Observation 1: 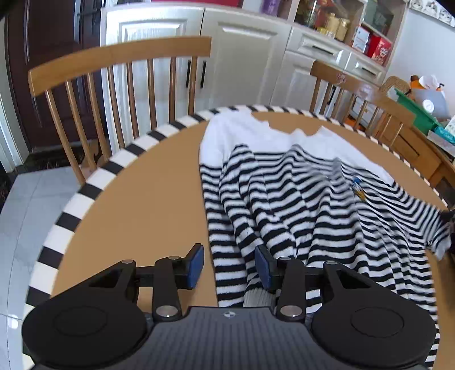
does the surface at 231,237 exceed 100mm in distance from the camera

yes

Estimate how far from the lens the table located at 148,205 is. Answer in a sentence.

By my estimate, the table located at 148,205 is 205mm from the camera.

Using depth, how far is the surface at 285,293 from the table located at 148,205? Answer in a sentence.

The distance separating the surface at 285,293 and the table located at 148,205 is roughly 170mm.

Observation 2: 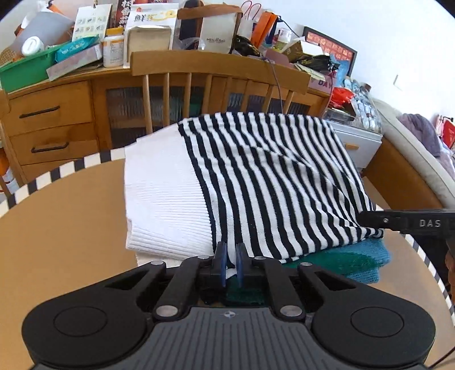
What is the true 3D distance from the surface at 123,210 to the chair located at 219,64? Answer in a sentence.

The real-world distance between the surface at 123,210 and the chair located at 219,64 is approximately 452mm.

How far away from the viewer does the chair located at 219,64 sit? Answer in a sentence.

The depth of the chair located at 219,64 is 485mm.

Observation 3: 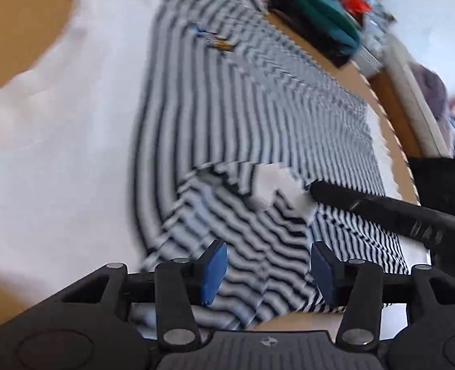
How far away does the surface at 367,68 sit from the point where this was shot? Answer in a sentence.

The distance from the camera to the surface at 367,68 is 1418mm.

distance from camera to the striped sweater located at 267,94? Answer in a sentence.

The depth of the striped sweater located at 267,94 is 328mm.

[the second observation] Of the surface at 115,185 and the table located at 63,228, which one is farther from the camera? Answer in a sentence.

Looking at the table located at 63,228 and the surface at 115,185, the one further back is the surface at 115,185.

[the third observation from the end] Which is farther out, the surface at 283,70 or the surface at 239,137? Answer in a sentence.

Between the surface at 283,70 and the surface at 239,137, the one lying at greater depth is the surface at 283,70.

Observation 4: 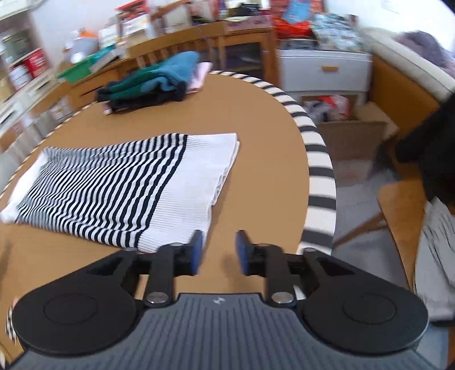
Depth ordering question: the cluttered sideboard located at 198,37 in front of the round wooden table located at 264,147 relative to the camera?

no

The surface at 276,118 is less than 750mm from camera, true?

yes

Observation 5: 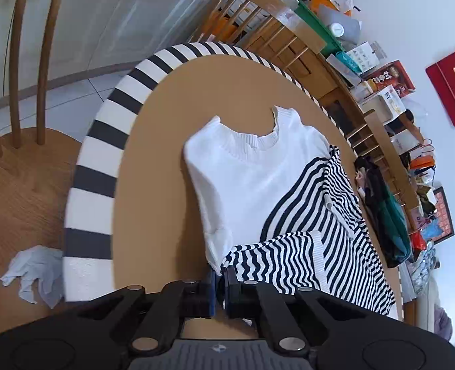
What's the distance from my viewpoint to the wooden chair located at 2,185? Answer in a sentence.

The z-distance from the camera to the wooden chair located at 2,185 is 360mm.

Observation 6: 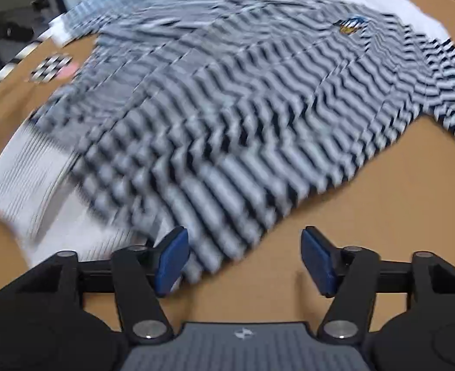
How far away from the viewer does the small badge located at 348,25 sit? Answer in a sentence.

Along the camera's viewing axis, the small badge located at 348,25 is 291mm out.

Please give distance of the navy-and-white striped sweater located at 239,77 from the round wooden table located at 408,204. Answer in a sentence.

The estimated distance from the round wooden table located at 408,204 to the navy-and-white striped sweater located at 239,77 is 159mm.

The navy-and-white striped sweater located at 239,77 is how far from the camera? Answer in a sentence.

The navy-and-white striped sweater located at 239,77 lies at roughly 250mm from the camera.

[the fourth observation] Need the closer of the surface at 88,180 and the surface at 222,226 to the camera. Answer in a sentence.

Of the surface at 222,226 and the surface at 88,180, the one nearer the lens is the surface at 222,226.

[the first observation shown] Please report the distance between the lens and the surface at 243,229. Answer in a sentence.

In camera coordinates, the surface at 243,229 has a depth of 193mm.

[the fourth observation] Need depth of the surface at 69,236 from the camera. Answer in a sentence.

Measured from the camera, the surface at 69,236 is 231mm away.

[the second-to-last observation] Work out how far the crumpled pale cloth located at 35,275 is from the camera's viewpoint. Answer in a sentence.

The camera sees the crumpled pale cloth located at 35,275 at a depth of 345mm.

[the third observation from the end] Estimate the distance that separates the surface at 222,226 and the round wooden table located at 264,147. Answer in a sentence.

The Euclidean distance from the surface at 222,226 to the round wooden table located at 264,147 measures 129mm.

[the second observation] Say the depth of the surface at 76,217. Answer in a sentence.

Measured from the camera, the surface at 76,217 is 220mm away.

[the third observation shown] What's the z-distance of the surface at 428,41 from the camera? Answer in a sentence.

By my estimate, the surface at 428,41 is 1659mm from the camera.

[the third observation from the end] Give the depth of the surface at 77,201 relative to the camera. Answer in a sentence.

From where the picture was taken, the surface at 77,201 is about 264mm away.

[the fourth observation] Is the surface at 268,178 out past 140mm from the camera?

yes

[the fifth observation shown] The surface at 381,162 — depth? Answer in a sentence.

Seen from the camera, the surface at 381,162 lies at a depth of 998mm.

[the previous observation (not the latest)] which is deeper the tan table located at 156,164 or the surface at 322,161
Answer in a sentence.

Of the tan table located at 156,164 and the surface at 322,161, the one with the larger depth is the surface at 322,161.

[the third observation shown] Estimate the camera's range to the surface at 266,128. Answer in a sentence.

The surface at 266,128 is at a depth of 297mm.

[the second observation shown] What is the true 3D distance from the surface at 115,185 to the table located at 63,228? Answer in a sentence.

The direct distance between the surface at 115,185 and the table located at 63,228 works out to 96mm.

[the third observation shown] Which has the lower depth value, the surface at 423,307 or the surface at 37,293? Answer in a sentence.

Comparing the surface at 423,307 with the surface at 37,293, the nearer to the camera is the surface at 423,307.

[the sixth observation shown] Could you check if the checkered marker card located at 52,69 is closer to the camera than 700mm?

yes

